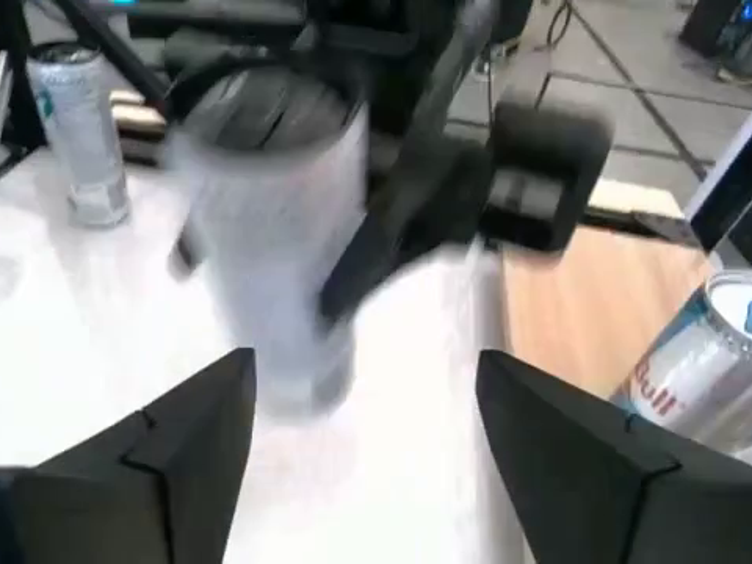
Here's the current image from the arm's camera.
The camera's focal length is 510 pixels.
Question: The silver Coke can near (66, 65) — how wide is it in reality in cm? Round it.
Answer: roughly 6 cm

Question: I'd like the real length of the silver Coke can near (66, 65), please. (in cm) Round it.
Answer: roughly 16 cm

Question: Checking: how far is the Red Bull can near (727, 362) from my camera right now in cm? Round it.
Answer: roughly 21 cm

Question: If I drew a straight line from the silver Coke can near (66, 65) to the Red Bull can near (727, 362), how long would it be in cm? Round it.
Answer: roughly 46 cm

